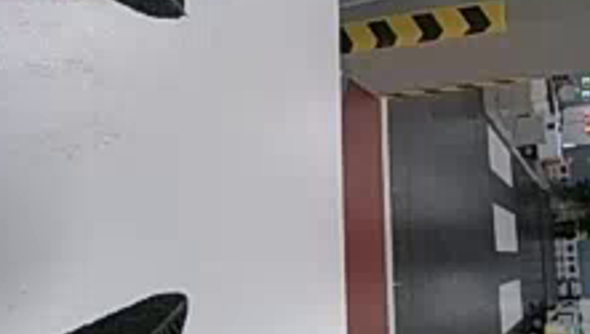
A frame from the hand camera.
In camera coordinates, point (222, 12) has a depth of 41 centimeters.
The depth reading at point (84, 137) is 30 centimeters.
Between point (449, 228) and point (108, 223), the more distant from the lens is point (449, 228).
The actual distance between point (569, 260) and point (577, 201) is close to 108 centimeters.
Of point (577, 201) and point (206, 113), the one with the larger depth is point (577, 201).
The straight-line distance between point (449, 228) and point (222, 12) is 421 centimeters.
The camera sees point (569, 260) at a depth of 979 centimeters.
